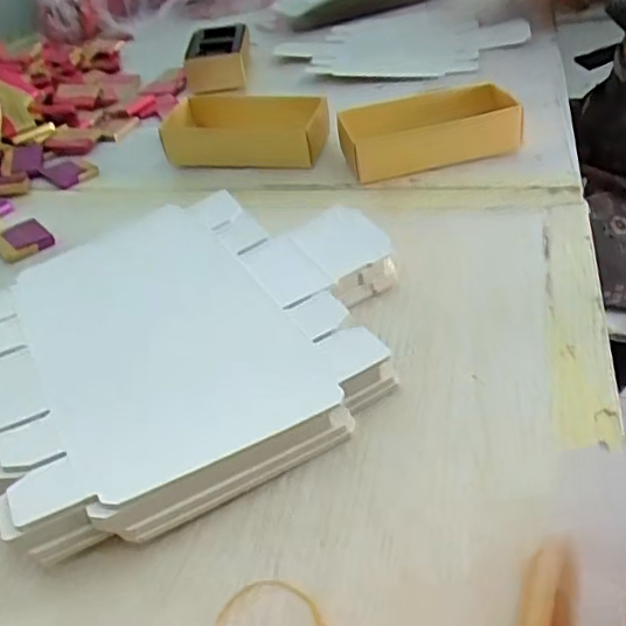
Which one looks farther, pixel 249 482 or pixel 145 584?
pixel 249 482

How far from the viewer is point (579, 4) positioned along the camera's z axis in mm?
757

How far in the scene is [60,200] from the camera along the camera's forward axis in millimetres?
491

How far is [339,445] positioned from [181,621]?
0.089m

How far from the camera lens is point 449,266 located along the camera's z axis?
36.5 cm

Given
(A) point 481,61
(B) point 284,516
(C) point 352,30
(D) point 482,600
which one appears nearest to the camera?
(D) point 482,600

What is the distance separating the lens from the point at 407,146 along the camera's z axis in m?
0.429

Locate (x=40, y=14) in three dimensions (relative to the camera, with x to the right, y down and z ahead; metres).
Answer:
(-0.343, -0.376, 0.837)

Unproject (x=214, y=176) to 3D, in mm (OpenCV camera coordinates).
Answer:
(-71, -98, 481)

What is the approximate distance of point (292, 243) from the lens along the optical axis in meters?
0.355

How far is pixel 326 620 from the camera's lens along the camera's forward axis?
0.707 ft

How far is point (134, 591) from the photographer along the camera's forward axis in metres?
0.232

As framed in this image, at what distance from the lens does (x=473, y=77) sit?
593mm

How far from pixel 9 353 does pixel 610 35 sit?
33.11 inches

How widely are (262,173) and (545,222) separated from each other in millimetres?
202

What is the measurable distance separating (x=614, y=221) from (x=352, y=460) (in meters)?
0.586

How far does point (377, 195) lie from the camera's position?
0.429m

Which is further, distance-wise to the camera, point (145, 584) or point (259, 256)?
point (259, 256)

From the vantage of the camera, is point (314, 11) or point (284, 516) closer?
point (284, 516)

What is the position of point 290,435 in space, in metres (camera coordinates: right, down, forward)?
(-0.009, 0.047, 0.259)

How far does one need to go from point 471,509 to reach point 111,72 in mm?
633

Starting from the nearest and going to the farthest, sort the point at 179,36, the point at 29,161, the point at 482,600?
the point at 482,600, the point at 29,161, the point at 179,36

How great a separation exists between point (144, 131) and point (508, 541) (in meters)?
0.466
